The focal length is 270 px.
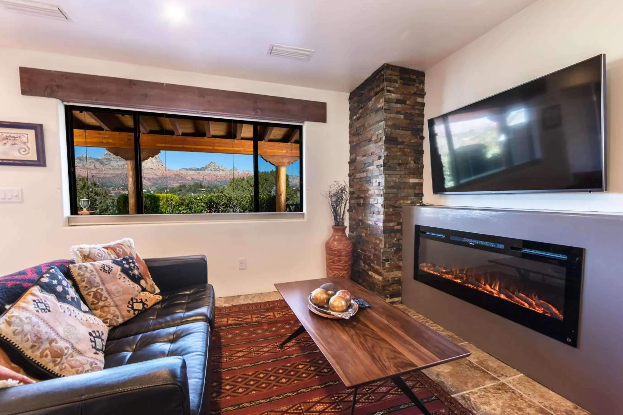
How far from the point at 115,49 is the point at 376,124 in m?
2.52

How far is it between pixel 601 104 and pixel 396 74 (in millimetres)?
1685

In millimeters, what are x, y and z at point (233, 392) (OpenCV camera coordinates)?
(-449, 1069, 1547)

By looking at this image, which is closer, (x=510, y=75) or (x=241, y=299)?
(x=510, y=75)

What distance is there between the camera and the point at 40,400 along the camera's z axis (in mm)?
728

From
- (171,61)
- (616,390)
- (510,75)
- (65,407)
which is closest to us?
(65,407)

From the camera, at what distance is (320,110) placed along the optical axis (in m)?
3.31

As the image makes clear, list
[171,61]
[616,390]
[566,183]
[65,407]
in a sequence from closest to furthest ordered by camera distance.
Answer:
[65,407]
[616,390]
[566,183]
[171,61]

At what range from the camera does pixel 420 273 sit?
8.46 feet

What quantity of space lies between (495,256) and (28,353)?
2.48 metres

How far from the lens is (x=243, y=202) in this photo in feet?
10.7

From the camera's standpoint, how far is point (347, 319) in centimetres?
155

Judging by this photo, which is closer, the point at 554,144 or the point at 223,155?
the point at 554,144

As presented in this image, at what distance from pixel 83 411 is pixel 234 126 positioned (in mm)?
2937

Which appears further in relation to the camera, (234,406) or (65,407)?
(234,406)

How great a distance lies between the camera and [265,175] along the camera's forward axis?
3341 millimetres

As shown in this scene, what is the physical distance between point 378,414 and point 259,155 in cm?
275

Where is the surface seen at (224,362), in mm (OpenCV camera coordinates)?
(-588, 1054, 1821)

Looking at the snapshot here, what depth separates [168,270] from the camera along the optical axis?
209 cm

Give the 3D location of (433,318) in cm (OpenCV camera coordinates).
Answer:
(110, 100, 242)

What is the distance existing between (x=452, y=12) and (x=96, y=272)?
2.88 meters

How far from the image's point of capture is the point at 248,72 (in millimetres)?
2889

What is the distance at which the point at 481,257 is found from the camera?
80.2 inches
